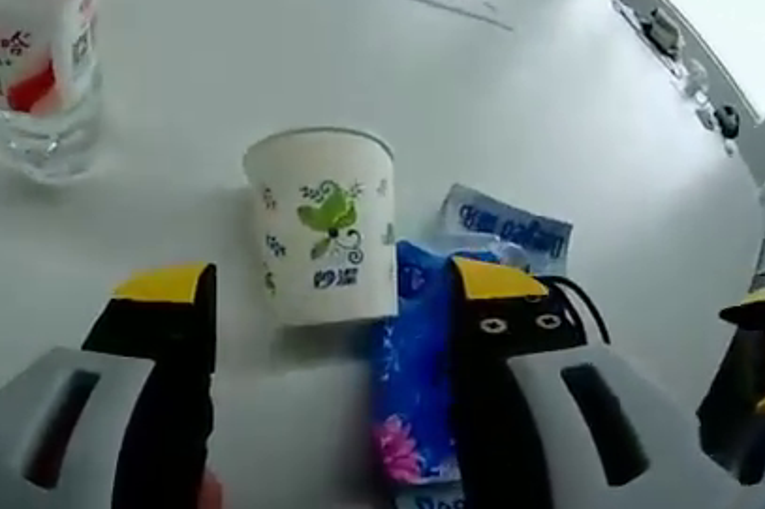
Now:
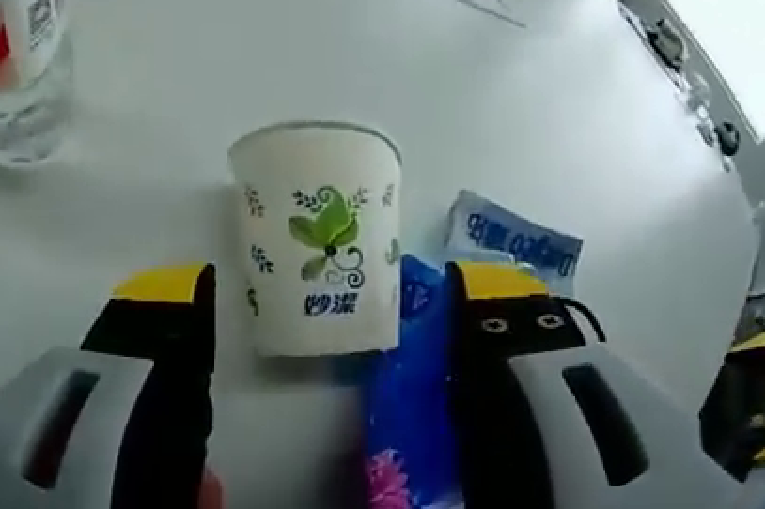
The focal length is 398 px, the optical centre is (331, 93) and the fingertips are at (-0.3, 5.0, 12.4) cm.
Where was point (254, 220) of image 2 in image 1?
[269, 213]
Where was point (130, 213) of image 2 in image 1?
[157, 215]
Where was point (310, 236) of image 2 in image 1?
[316, 222]
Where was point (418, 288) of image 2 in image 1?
[414, 270]
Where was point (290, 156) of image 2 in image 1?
[296, 158]
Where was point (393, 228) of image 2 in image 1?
[388, 214]
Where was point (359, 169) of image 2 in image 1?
[355, 166]
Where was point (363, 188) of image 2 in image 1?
[359, 181]
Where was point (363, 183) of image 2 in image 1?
[359, 177]
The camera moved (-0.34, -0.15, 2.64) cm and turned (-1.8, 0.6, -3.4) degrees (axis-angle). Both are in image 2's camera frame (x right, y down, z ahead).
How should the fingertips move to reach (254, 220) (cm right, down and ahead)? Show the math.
In image 1: (269, 213)
Lens distortion: small
Without the rotation = (269, 213) rotated by (1.8, -0.6, 3.4) degrees = (259, 196)
Disparity in y = 196 - 220 = -24 px
Pixels from centre = 196 - 93 = 103 px
Depth = (focal length * move down - pixels from centre * move ahead) / disparity = (398 * (-0.15) - 103 * 2.64) / (-24) = (-59.7 - 271.92) / (-24) = -331.62 / (-24) = 13.8 cm
Right of the camera ≈ -2.8 cm
Down from the camera ≈ 4.6 cm
From the fingertips = (right, down, depth) - fingertips = (-2.8, 4.6, 13.8) - (-0.3, 5.0, 12.4) = (-2.5, -0.4, 1.4) cm
Between the fingers? maybe
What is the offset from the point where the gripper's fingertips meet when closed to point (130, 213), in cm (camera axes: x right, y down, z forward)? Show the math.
In image 1: (157, 215)
Lens distortion: too large to triangulate
Estimated depth ≈ 14.8 cm
Right of the camera ≈ -8.5 cm
Down from the camera ≈ 5.1 cm
From the fingertips = (right, down, depth) - fingertips = (-8.5, 5.1, 14.8) - (-0.3, 5.0, 12.4) = (-8.2, 0.1, 2.4) cm
Between the fingers? no
